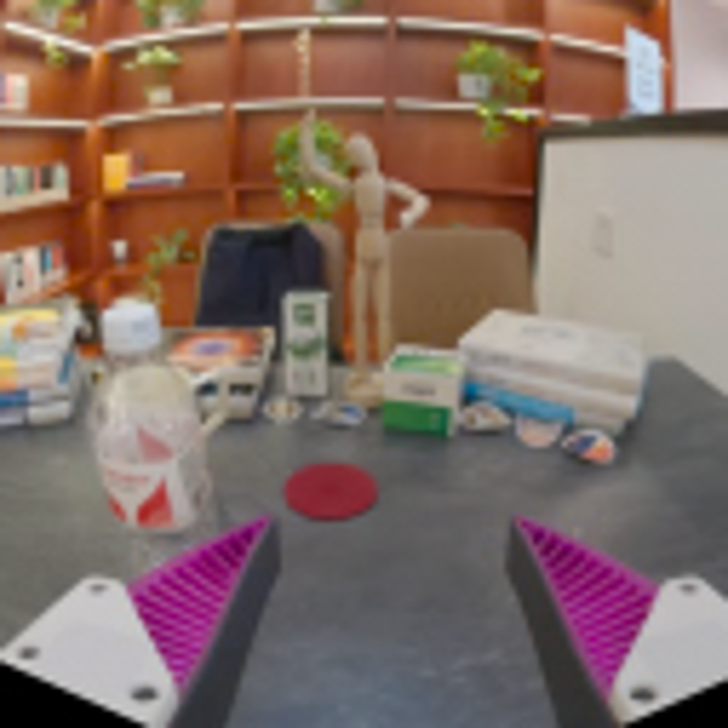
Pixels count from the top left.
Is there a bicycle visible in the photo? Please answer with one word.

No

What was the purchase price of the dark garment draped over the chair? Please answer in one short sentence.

The price of the garment cannot be determined from the photo.

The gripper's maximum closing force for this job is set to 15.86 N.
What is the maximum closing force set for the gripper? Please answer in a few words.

15.86 N

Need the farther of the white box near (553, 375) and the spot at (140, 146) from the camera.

the spot at (140, 146)

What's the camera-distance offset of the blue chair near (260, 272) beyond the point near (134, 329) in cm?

95.3 cm

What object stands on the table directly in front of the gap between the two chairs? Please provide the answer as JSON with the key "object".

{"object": "jointed wooden mannequin"}

